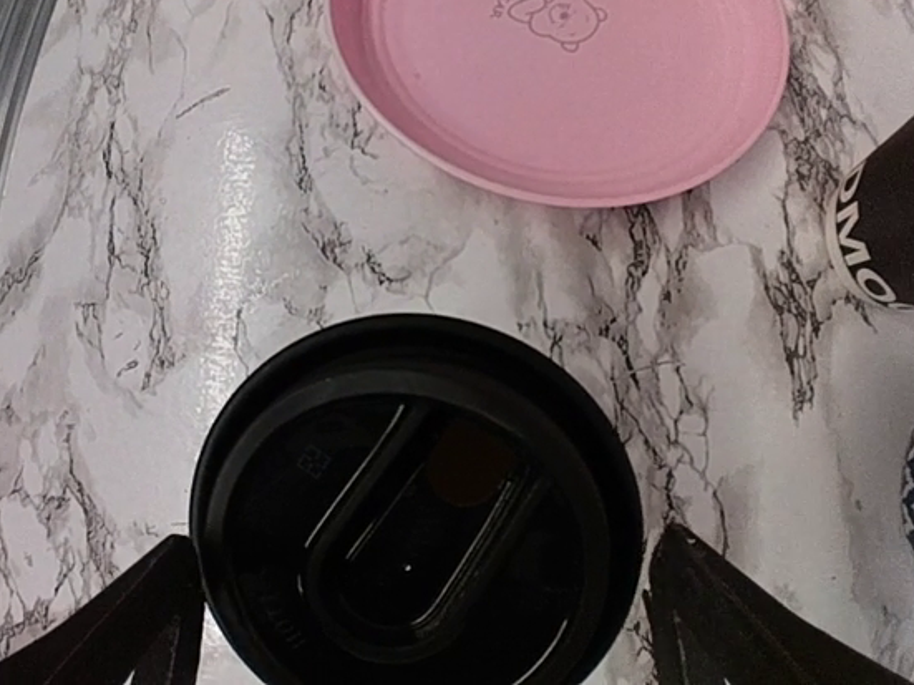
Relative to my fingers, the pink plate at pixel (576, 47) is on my right.
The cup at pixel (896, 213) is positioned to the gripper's right.
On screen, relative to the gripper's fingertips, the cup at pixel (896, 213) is higher.
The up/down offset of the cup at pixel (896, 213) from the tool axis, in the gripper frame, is 4 centimeters up.
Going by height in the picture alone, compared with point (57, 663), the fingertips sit higher.
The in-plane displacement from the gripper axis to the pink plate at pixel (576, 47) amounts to 7 centimeters right and 8 centimeters up.
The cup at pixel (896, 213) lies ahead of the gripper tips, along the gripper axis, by 8 centimeters.
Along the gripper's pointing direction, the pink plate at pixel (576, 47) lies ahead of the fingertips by 18 centimeters.
